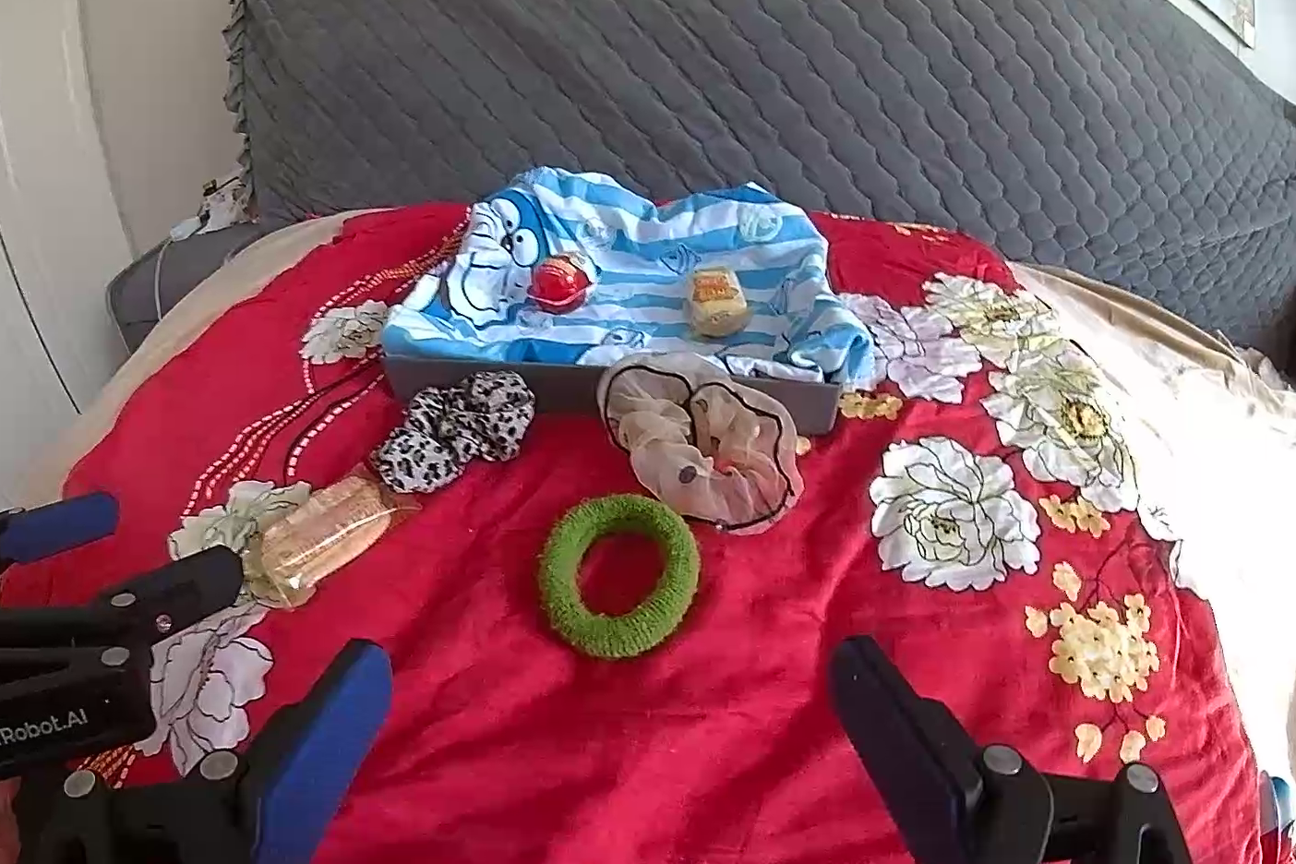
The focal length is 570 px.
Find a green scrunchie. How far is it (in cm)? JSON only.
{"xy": [601, 635], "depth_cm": 22.9}
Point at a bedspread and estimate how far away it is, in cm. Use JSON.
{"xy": [565, 844], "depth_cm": 16.7}
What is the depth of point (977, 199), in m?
0.59
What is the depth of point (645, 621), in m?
0.23
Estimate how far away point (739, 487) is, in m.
0.27
